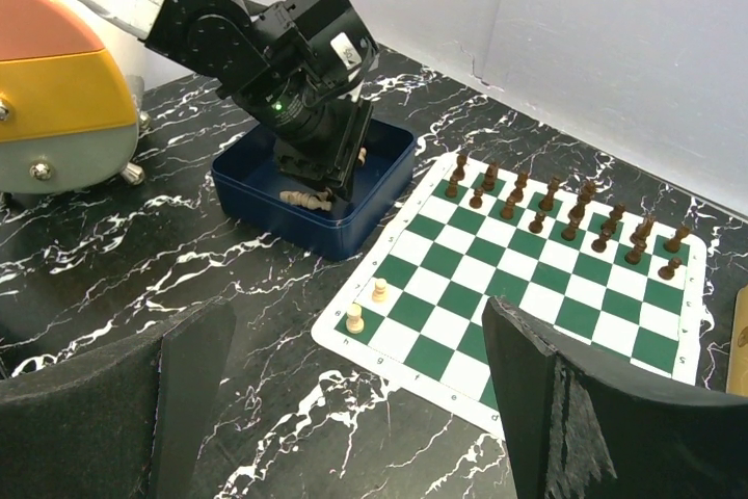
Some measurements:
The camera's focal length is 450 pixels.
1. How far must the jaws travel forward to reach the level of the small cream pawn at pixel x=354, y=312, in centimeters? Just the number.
14.2
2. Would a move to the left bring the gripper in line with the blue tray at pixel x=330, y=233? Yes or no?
yes
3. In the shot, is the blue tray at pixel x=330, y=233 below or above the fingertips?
above
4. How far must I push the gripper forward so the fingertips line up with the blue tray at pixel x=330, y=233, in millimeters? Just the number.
228
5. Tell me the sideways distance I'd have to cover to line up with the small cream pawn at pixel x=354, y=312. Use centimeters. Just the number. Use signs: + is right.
-1.2
